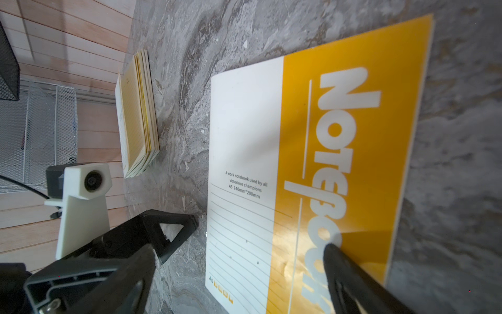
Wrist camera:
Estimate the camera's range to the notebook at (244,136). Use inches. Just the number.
5.9

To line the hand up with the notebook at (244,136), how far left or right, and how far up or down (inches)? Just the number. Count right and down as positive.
[0.1, -1.3]

